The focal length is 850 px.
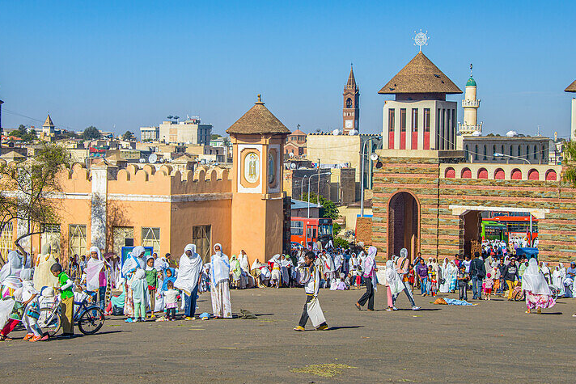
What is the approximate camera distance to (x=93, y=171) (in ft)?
92.7

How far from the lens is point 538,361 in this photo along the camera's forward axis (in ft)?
39.5

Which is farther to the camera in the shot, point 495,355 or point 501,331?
point 501,331

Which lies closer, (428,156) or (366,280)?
(366,280)

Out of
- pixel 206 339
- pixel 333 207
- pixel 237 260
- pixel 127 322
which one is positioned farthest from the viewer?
pixel 333 207

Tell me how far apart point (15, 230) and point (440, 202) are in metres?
15.1

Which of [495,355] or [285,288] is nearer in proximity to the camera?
[495,355]

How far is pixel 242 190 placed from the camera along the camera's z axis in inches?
1188

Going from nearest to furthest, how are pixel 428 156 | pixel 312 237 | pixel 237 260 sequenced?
1. pixel 237 260
2. pixel 428 156
3. pixel 312 237

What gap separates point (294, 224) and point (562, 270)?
30.8 meters

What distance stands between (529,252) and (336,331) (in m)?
25.1

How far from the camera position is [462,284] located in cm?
2271

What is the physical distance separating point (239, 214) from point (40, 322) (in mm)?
16557

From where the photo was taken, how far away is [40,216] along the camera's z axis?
28184mm

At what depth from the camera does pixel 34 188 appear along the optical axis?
28188mm

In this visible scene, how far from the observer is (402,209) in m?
34.7

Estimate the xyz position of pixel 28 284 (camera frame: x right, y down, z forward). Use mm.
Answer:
(-4027, 1431, 13301)

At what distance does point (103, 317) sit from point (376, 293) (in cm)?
1251

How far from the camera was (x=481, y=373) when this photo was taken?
1087 cm

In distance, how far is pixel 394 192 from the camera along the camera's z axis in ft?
106

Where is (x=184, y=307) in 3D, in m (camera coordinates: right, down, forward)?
(-2.02, 2.26, 16.77)

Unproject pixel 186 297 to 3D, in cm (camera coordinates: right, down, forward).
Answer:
(-195, 204, 1649)

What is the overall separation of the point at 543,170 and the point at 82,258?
53.0ft
